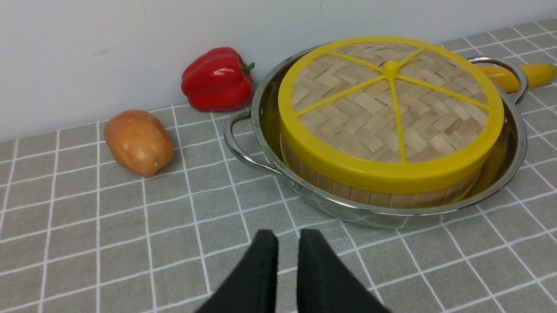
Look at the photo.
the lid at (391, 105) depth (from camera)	364 millimetres
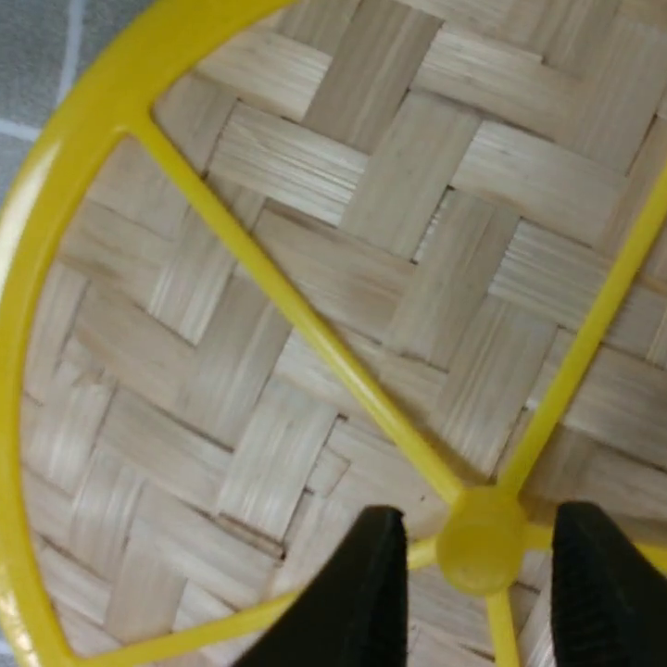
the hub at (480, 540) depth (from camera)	138 millimetres
